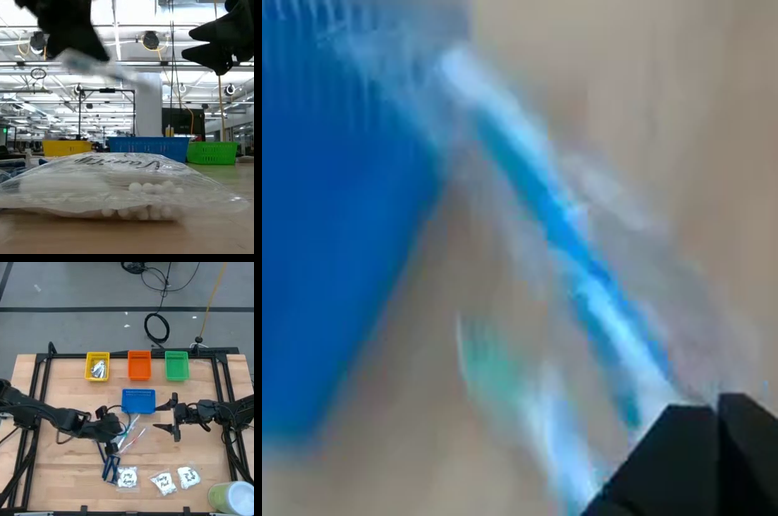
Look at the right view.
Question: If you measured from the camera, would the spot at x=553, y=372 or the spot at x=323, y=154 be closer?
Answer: The spot at x=553, y=372.

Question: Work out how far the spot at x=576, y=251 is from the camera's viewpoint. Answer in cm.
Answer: 28.8 centimeters.

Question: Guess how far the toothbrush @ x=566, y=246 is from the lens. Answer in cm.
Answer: 28.9 centimeters.

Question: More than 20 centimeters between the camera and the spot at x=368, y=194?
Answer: Yes.

